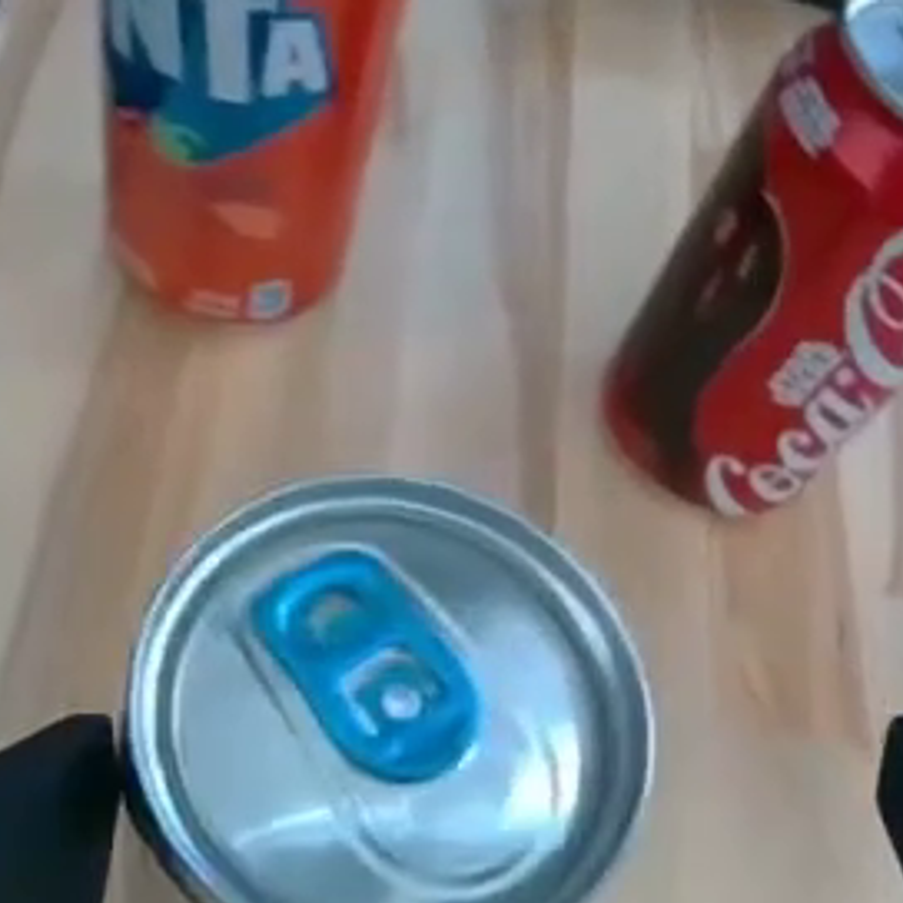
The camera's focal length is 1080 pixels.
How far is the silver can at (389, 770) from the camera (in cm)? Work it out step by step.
Real size ≈ 5.1 cm
Endpoints: (133, 782), (650, 758)
Size in pixels = √((650 - 133)² + (782 - 758)²) = 518 px
Depth = focal length · real size / size in pixels = 1080 · 5.1 / 518 = 10.6 cm
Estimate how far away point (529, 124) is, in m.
0.36
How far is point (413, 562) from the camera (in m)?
0.11
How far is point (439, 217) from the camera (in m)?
0.33
